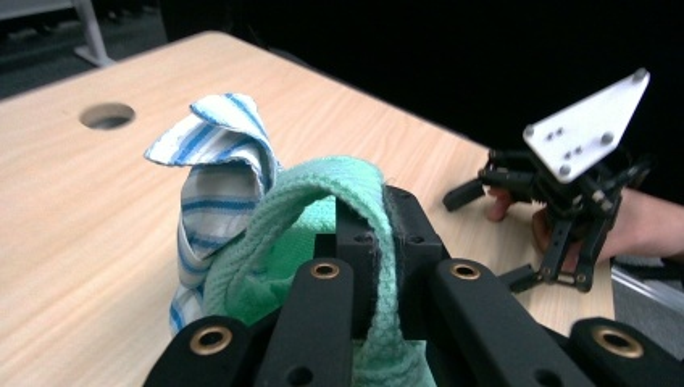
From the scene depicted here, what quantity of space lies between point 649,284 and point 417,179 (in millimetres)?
1534

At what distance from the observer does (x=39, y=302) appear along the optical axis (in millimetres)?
223

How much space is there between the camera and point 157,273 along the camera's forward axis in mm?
252

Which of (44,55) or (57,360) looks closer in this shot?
(57,360)

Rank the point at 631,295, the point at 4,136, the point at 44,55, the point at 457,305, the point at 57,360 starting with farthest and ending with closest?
the point at 44,55, the point at 631,295, the point at 4,136, the point at 57,360, the point at 457,305

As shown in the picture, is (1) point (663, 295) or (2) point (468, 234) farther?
(1) point (663, 295)

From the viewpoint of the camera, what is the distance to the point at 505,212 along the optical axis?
0.358 metres

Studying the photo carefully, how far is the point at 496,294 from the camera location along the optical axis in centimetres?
6.4

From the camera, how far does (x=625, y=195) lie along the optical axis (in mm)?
297

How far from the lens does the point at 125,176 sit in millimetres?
308

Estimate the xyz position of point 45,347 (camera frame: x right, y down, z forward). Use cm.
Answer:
(-17.6, 9.1, 20.6)

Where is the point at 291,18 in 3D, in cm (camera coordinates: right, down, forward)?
(-20.0, -68.6, 136.5)

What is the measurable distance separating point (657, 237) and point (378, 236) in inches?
12.88

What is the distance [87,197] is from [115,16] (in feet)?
6.990

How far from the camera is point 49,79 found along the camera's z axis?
55.70 inches

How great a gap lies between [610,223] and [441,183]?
0.159 m

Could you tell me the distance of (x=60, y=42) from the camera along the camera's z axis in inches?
63.34
